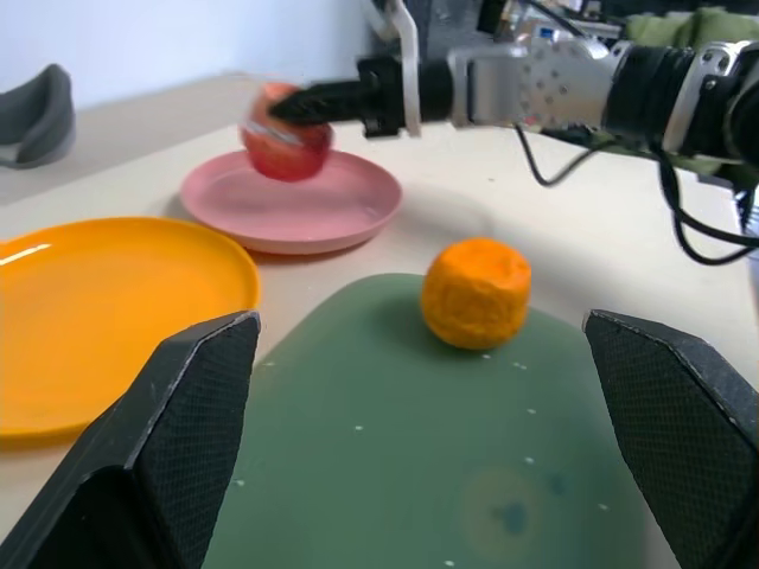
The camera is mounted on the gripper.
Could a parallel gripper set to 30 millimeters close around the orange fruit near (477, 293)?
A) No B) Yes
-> A
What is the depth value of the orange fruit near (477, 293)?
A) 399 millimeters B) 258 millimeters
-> B
